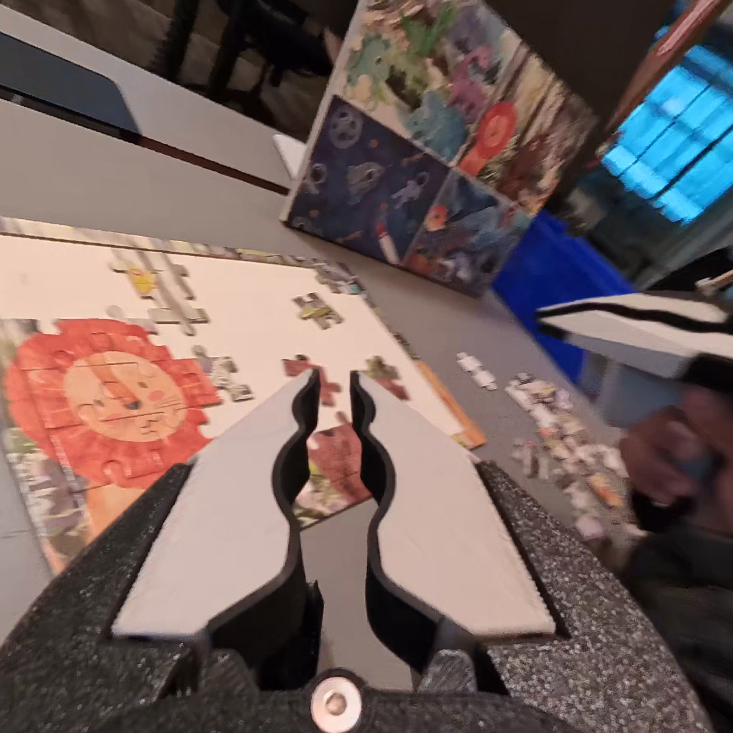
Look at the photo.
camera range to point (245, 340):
10.9 inches
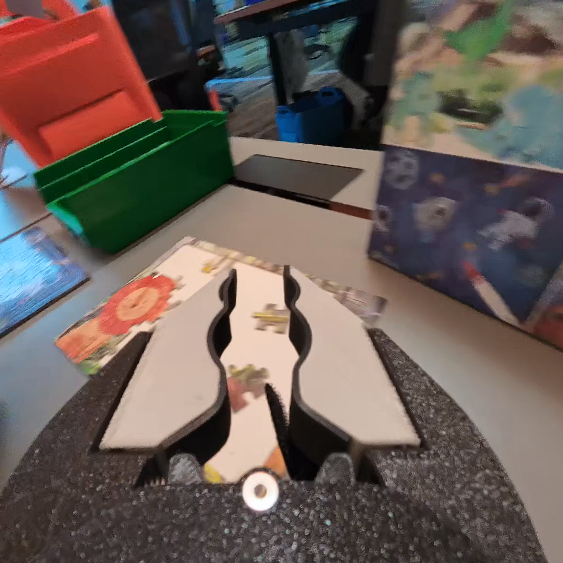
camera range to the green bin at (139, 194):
17.2 inches
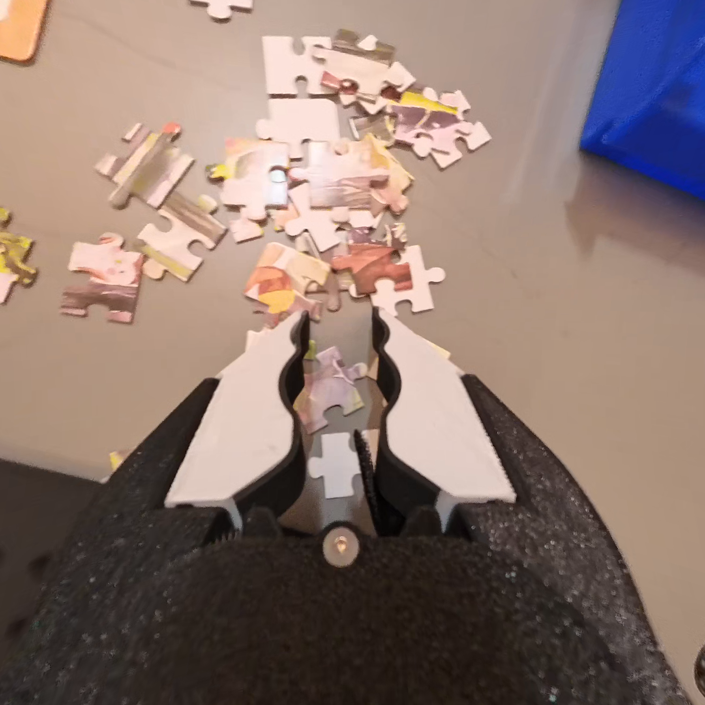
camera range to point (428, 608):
1.8 inches
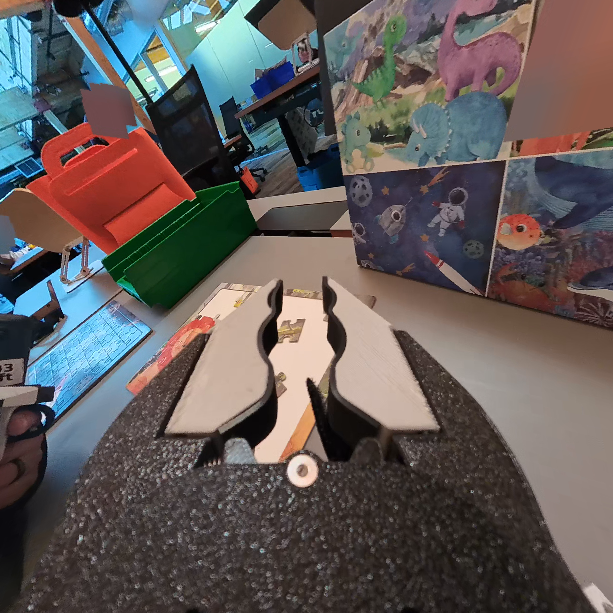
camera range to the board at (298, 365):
10.4 inches
